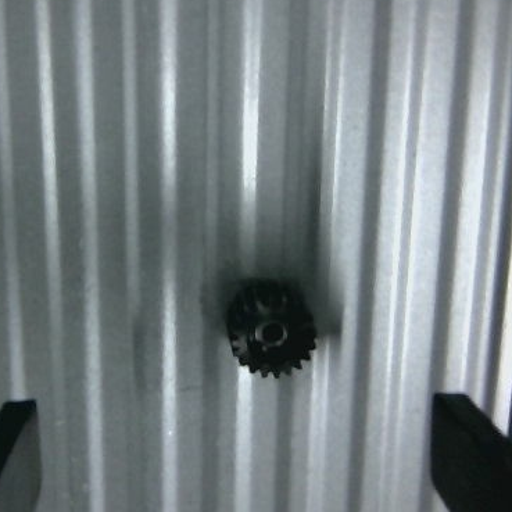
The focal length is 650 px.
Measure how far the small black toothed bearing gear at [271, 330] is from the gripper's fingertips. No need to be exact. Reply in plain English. The gap between the jaw tips and the small black toothed bearing gear at [271, 330] is about 2 cm.
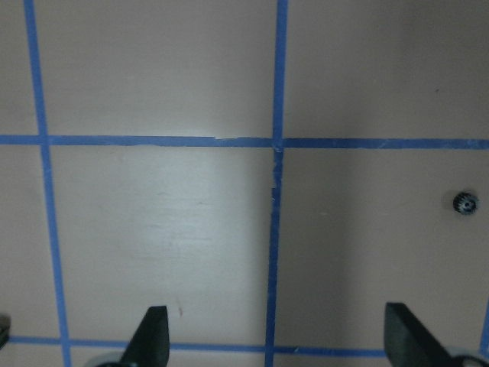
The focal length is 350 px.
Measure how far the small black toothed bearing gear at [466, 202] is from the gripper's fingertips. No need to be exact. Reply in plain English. The gap between the jaw tips and the small black toothed bearing gear at [466, 202] is about 29 cm.
